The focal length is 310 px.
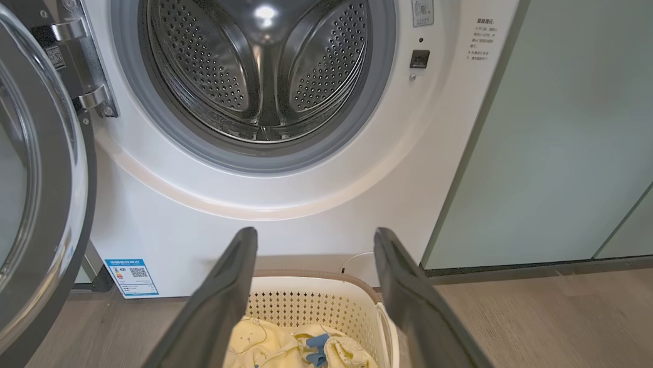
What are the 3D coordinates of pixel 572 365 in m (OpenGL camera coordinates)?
(0.469, -0.344, -0.565)

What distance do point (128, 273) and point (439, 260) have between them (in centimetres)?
59.5

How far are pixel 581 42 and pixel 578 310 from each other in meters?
0.592

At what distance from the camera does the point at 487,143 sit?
1.518ft

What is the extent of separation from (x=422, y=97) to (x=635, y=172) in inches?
17.86

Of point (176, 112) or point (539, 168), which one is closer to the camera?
point (176, 112)

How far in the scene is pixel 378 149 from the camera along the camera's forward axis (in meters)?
0.462

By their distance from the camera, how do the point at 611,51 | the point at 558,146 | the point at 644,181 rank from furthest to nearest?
the point at 644,181 → the point at 558,146 → the point at 611,51

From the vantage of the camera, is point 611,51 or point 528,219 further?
point 528,219

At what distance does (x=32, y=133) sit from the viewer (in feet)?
0.833

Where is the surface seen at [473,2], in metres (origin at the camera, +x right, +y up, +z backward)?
(0.163, 0.202, -0.345)

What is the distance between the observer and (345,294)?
52.3 centimetres

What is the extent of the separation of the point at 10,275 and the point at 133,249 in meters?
0.271

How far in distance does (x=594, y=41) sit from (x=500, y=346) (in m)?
0.538

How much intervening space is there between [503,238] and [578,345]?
27.2 cm

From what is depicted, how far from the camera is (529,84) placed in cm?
41.5

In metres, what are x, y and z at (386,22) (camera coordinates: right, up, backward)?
(0.069, 0.186, -0.362)

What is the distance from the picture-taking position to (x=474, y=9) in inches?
13.75

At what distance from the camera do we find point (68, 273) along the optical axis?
0.820 ft

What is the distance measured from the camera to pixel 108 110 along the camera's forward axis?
37.8 centimetres

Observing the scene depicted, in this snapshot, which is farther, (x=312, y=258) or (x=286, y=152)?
(x=312, y=258)

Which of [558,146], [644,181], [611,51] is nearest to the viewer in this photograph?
[611,51]

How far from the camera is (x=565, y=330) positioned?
0.629 metres
